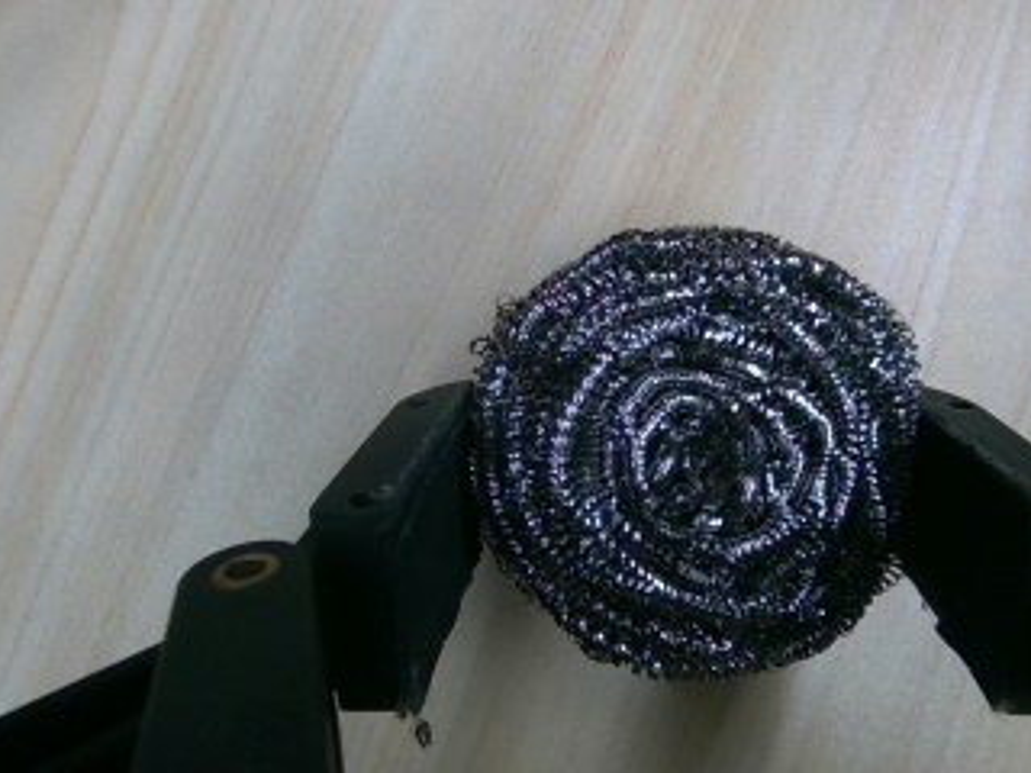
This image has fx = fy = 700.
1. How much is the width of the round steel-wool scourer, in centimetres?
5.2cm.
